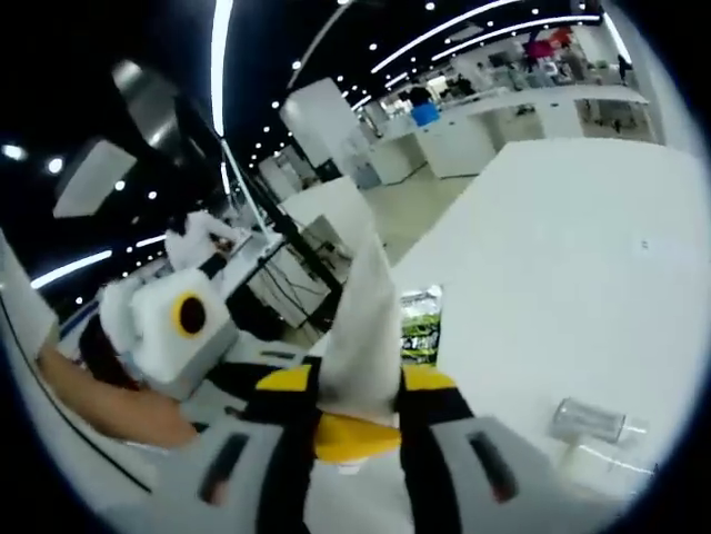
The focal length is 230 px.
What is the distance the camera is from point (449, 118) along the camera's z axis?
6.592ft

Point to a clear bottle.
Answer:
[589, 422]

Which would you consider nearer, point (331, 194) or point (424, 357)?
point (424, 357)

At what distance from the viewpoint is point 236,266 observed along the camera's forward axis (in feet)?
1.768

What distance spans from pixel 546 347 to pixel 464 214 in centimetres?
38.0

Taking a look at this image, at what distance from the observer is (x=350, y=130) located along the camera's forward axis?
387.1cm

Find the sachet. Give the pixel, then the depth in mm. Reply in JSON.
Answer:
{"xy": [420, 323], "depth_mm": 340}

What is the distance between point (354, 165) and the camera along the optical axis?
4.024 m

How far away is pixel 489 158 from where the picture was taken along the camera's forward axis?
6.732 feet

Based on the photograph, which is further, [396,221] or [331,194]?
[396,221]

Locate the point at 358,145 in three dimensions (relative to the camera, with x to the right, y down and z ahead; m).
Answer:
(0.018, -2.000, 3.550)

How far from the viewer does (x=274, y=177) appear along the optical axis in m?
4.707

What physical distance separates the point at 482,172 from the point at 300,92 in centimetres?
424.1

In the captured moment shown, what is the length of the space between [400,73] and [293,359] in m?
6.224

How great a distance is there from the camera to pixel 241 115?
3305 millimetres

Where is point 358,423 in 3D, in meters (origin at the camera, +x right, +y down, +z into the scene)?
(0.001, 0.074, 0.090)

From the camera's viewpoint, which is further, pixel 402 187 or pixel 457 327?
pixel 402 187

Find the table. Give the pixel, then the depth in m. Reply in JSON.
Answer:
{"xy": [556, 245], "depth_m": 0.277}

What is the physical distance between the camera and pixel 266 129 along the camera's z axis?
4374 mm

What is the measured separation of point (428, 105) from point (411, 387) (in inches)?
116.02
